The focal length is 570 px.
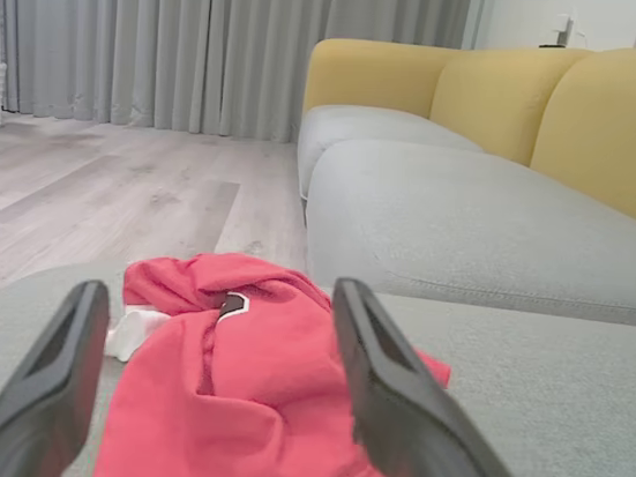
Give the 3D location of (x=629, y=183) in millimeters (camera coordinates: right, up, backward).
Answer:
(629, 112, -1268)

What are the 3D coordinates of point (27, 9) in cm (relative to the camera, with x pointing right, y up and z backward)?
(-183.3, 146.4, -336.0)

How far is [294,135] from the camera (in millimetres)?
3713

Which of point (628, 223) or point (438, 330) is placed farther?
point (628, 223)

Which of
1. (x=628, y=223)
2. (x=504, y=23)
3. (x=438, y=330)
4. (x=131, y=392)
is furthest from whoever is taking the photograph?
(x=504, y=23)

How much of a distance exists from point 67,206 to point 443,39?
2665 mm

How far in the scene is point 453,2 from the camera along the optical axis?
141.70 inches

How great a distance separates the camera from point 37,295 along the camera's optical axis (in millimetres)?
432

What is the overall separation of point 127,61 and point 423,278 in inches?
131.16

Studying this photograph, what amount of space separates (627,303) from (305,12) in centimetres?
320.0

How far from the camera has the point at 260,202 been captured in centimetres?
219.1

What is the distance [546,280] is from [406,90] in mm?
2253

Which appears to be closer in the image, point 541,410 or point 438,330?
point 541,410

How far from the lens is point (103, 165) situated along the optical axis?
8.045 ft

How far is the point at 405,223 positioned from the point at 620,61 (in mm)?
901

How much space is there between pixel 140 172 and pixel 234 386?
7.562ft

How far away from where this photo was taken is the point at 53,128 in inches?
123.09

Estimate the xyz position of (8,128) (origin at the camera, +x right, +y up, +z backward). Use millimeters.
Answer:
(-1724, 623, -2945)

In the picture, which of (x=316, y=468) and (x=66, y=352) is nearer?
(x=66, y=352)

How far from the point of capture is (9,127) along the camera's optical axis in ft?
9.902

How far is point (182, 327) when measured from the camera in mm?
302

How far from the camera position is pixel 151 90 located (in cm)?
358.7

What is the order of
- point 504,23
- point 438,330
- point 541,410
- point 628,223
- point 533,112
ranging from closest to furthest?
point 541,410 < point 438,330 < point 628,223 < point 533,112 < point 504,23
